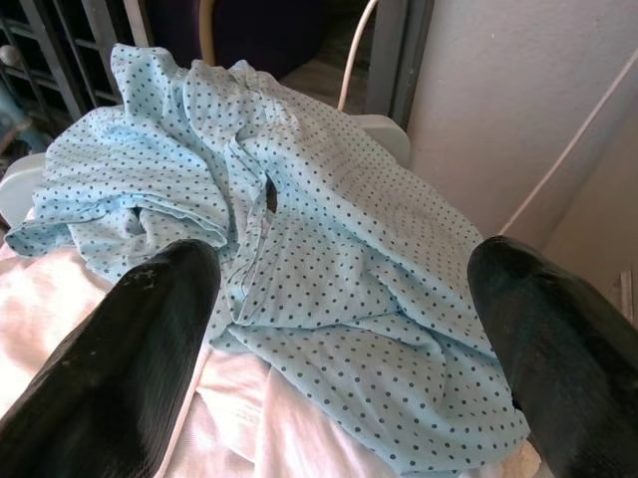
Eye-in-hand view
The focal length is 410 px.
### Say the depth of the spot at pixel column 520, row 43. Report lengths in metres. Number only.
0.629

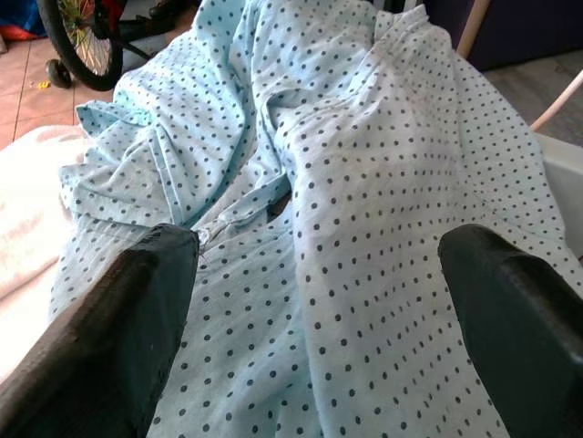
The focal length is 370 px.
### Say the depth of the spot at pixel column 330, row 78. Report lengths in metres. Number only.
0.162

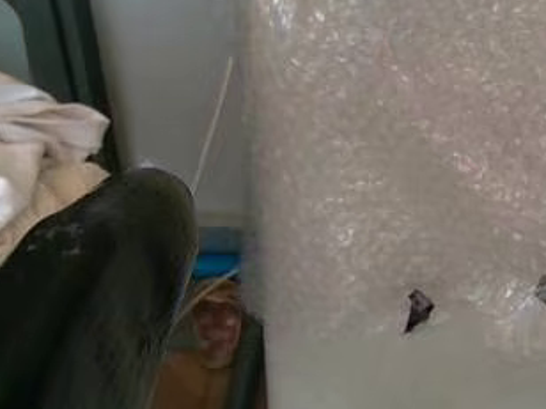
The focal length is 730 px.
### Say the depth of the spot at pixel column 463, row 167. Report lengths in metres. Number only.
0.377

